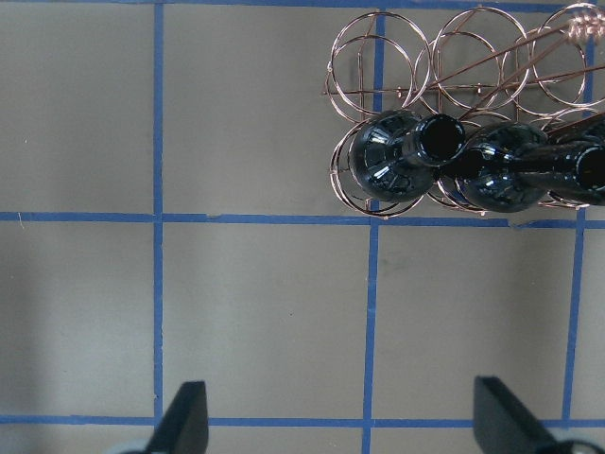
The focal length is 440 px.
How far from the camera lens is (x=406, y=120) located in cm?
31.5

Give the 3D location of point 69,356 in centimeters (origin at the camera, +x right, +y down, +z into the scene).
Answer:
(-27.3, 15.1, 49.9)

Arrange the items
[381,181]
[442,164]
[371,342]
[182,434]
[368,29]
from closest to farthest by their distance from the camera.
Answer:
[182,434], [442,164], [381,181], [368,29], [371,342]

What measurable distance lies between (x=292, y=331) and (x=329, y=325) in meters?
0.043

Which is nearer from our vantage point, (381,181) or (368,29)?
(381,181)

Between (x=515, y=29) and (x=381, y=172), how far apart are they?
0.965ft

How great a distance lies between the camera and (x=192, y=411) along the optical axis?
0.126 meters

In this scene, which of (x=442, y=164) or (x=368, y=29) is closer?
(x=442, y=164)

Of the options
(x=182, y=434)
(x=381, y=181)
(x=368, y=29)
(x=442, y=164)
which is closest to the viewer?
(x=182, y=434)

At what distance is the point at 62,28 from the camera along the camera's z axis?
469mm

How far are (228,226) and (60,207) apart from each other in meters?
0.187

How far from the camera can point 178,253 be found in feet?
1.611

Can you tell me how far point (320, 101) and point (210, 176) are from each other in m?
0.147

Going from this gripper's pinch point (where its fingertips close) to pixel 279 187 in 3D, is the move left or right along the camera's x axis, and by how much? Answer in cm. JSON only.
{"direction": "left", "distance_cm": 4.3}

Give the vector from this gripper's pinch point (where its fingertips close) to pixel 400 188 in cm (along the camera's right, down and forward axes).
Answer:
(5.8, -8.6, 16.6)

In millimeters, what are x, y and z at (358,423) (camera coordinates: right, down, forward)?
(59, 233, 511)

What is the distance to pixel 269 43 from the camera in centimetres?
47.4

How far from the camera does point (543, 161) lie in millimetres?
271

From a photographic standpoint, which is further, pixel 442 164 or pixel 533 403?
pixel 533 403

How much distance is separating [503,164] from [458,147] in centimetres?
10.0

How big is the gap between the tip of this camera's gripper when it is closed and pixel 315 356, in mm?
356

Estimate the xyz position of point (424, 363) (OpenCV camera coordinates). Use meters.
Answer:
(0.135, 0.162, 0.506)

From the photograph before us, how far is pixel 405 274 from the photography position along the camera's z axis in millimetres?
497

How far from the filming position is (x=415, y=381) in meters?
0.508

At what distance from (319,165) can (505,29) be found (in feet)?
0.824

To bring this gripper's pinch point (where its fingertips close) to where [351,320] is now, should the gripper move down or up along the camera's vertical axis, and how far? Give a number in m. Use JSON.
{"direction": "down", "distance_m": 0.050}

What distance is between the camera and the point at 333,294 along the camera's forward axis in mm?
498
